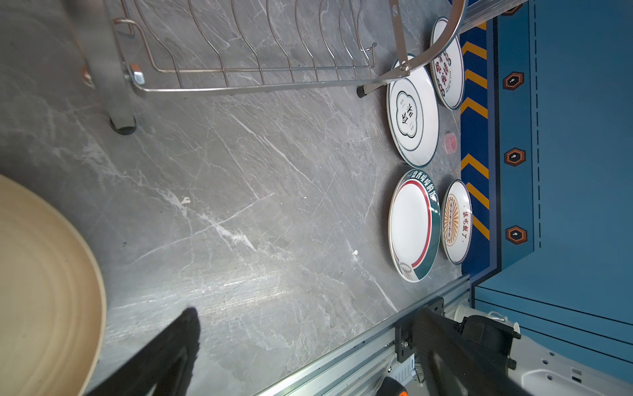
Q1. Is it true that the part of the beige plate at [51, 282] is anywhere but the right half of the image?
(1) yes
(2) no
A1. (1)

Q2. With x increasing rightward, is the step dx from the beige plate at [51, 282] to the image centre positive?
(1) yes
(2) no
A2. (1)

